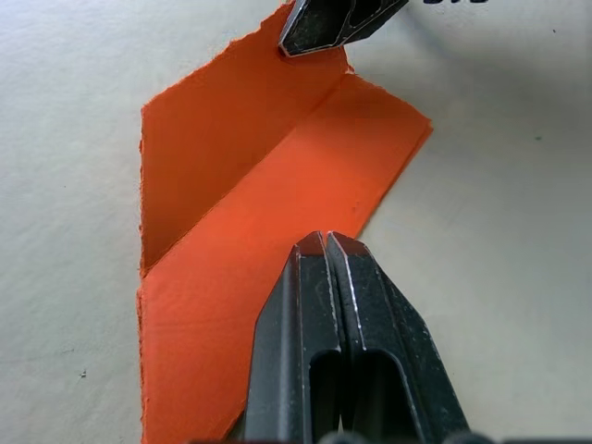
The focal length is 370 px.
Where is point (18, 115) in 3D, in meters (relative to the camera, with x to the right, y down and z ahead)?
(-0.093, -0.035, 0.121)

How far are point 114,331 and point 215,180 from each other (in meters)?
0.05

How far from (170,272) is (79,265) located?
2.6 centimetres

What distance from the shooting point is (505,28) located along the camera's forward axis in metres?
0.17

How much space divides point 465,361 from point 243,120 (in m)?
0.10

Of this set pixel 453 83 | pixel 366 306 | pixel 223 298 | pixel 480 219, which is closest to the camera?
pixel 366 306

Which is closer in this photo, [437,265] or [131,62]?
[437,265]

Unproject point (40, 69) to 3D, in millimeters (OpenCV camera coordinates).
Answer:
(-93, -55, 132)

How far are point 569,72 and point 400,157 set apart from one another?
0.10 meters

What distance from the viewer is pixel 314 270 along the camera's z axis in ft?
0.24

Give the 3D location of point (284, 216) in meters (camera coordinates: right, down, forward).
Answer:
(-0.003, -0.001, 0.113)

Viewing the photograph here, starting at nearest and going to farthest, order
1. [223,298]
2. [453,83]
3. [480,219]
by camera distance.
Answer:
[223,298] < [480,219] < [453,83]

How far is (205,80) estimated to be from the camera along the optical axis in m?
0.10

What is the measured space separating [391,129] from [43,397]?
131mm

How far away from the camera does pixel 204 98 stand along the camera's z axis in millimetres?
104

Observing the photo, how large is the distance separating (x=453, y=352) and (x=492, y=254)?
0.04m

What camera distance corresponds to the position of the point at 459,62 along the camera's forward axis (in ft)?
0.52

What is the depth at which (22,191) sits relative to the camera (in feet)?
0.35

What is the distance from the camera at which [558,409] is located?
0.313ft

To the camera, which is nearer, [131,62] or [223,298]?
[223,298]

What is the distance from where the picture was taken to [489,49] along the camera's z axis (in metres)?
0.17

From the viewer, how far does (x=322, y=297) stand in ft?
0.22

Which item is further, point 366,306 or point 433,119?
point 433,119
